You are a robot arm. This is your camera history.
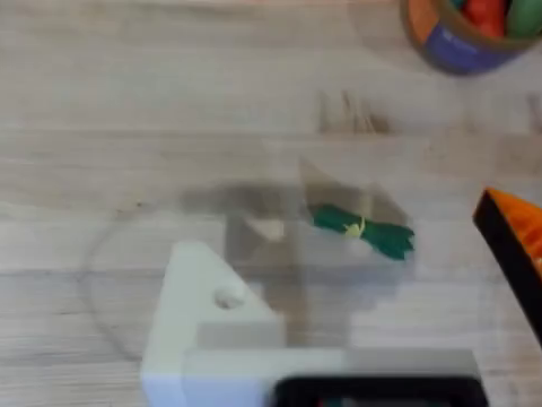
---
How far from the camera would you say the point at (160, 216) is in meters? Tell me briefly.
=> About 0.416m.
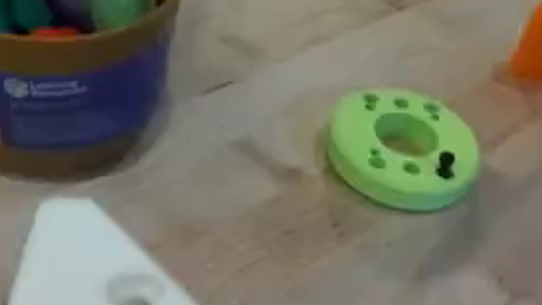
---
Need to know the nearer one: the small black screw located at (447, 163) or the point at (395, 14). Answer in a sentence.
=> It's the small black screw located at (447, 163).
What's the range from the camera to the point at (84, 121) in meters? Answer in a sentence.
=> The point at (84, 121) sits about 0.352m away.
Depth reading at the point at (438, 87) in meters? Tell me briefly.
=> Depth: 0.501m.
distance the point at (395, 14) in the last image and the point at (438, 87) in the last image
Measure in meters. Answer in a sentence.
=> I'd say 0.090m.
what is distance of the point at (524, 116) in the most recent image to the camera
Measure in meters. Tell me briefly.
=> Somewhere near 0.494m.
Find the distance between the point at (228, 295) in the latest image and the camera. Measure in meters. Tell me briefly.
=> Approximately 0.348m.
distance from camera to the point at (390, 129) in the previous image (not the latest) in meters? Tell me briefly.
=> 0.436m, roughly.
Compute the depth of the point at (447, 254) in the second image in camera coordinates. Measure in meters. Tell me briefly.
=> Roughly 0.392m from the viewpoint.
